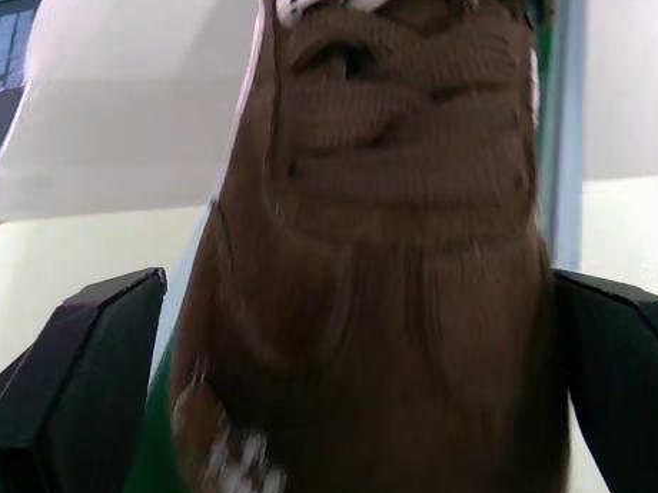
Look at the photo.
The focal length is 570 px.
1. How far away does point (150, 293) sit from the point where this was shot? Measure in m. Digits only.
0.096
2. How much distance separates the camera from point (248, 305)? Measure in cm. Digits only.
9.1
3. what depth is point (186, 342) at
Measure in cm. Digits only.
9.6
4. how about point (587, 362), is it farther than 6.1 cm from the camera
yes
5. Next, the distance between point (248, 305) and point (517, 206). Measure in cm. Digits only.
4.6
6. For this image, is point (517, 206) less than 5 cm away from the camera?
no
